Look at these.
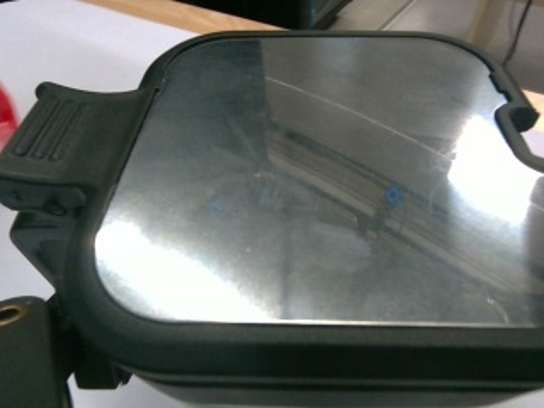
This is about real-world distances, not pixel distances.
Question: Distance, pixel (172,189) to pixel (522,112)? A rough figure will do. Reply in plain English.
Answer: I get 9 cm.

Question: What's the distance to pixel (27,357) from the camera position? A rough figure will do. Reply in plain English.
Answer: I'd estimate 6 cm.

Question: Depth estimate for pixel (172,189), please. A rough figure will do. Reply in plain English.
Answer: 8 cm from the camera.

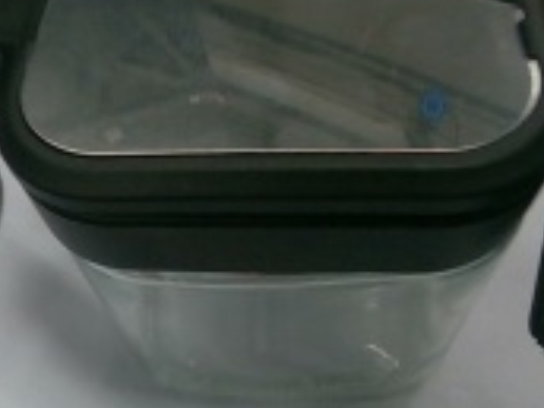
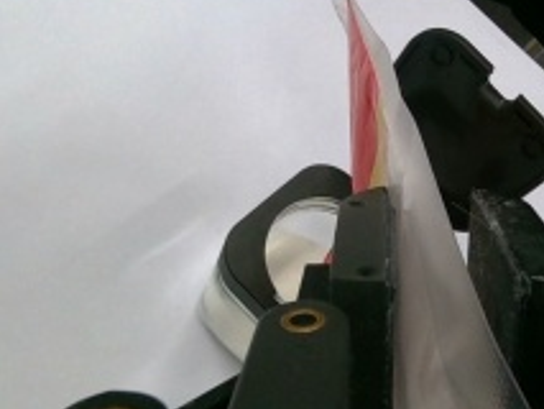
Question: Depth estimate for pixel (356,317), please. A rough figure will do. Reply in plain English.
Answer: Roughly 8 cm.

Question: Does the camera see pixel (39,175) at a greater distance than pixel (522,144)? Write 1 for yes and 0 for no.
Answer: 1

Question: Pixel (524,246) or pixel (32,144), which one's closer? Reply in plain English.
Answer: Pixel (524,246), I think.

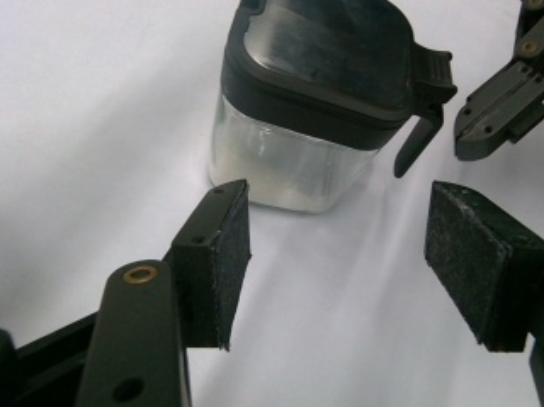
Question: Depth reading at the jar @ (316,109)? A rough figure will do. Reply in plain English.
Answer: Its depth is about 13 cm.

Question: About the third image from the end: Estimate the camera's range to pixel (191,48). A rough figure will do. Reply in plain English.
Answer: Close to 9 cm.

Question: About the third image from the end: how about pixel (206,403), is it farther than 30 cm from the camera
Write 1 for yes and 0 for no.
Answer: 0

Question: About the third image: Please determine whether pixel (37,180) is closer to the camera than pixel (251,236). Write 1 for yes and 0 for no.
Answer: 0

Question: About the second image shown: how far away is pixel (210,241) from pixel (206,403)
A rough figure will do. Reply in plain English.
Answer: roughly 8 cm

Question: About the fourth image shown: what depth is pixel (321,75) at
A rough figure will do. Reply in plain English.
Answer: It's 13 cm away.

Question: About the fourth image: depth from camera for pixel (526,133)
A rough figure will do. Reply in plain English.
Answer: I'd estimate 14 cm.

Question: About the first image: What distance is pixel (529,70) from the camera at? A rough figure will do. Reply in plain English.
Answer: The camera is 125 cm from pixel (529,70).

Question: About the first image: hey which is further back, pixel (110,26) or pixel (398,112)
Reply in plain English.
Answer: That would be pixel (110,26).

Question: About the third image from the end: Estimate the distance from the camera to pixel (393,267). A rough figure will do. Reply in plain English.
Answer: Maybe 9 cm.

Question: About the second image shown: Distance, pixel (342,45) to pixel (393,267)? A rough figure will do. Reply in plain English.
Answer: approx 3 cm

